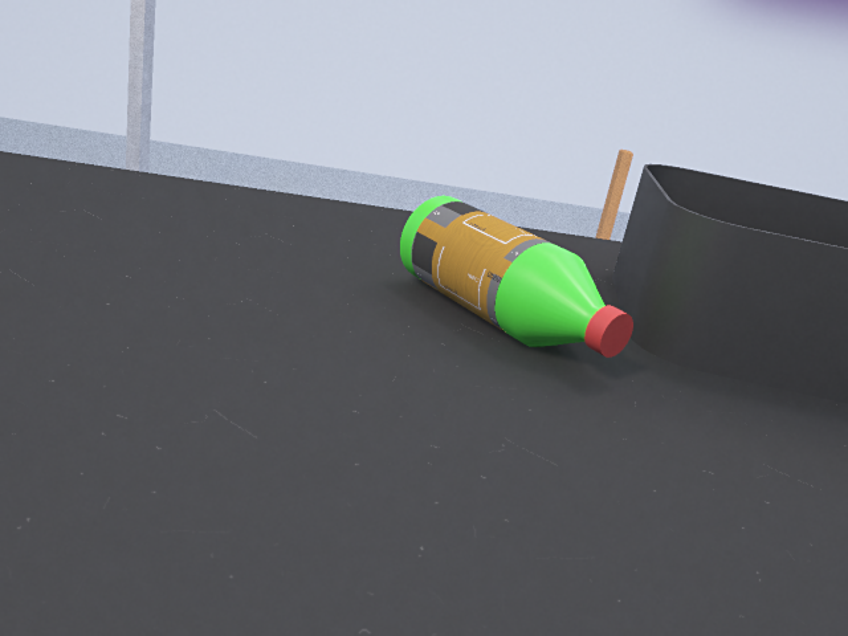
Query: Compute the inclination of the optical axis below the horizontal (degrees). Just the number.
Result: 22
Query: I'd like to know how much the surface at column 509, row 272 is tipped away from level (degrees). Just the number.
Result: 61
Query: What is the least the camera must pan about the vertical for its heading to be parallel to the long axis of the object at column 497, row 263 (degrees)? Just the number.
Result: 41
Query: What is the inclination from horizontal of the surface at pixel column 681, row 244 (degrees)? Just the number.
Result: 89
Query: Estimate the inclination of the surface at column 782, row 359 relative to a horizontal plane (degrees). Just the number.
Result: 90
